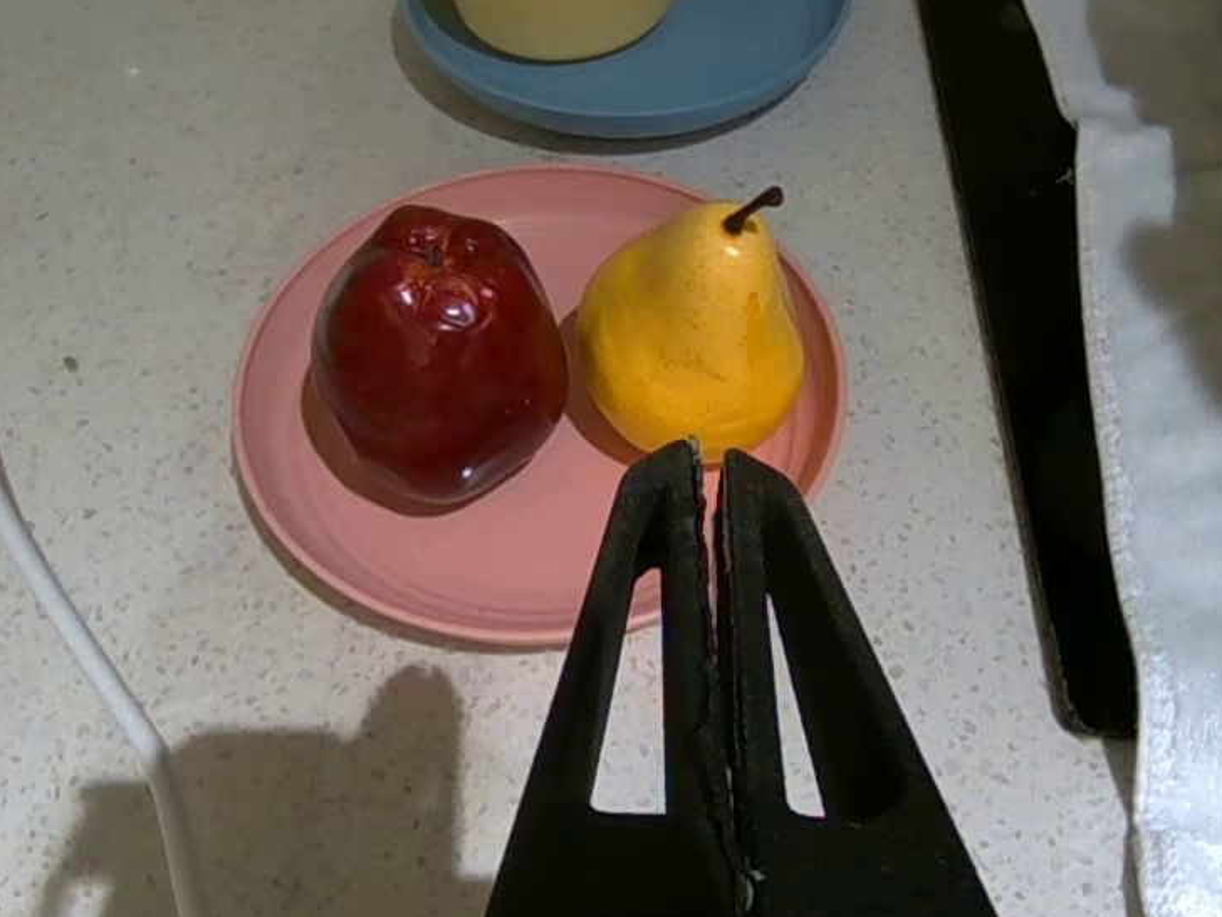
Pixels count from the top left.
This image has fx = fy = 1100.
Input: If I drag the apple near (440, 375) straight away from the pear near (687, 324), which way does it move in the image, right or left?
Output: left
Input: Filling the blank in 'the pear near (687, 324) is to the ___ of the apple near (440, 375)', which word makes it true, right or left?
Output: right
